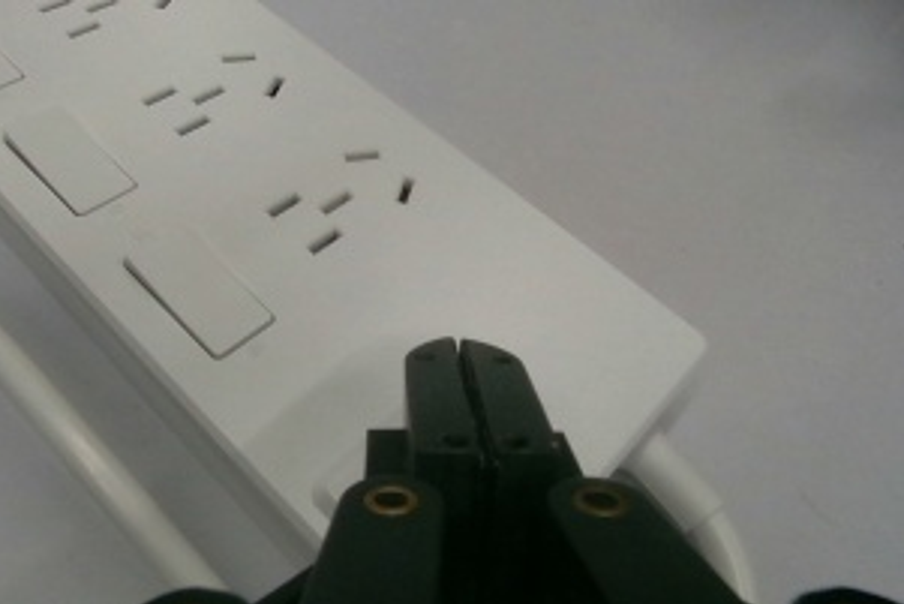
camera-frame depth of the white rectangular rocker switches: 121 mm.
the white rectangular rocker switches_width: 14 mm.
